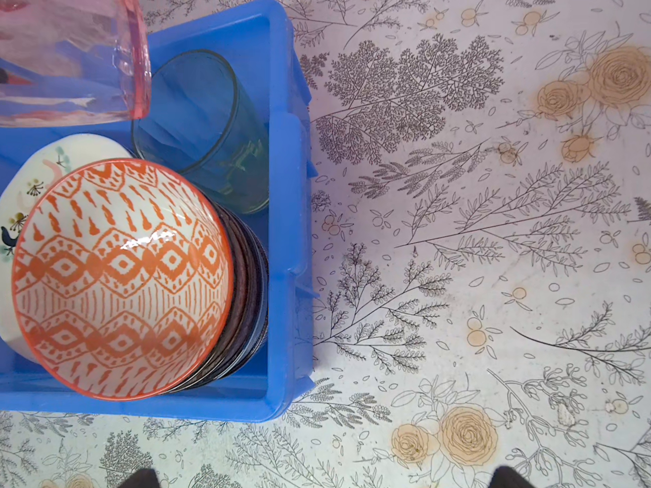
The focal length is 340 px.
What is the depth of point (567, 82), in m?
0.255
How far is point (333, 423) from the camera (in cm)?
27.2
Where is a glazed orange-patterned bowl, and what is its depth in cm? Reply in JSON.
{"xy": [122, 266], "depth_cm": 22.0}
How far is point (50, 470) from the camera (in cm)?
34.3
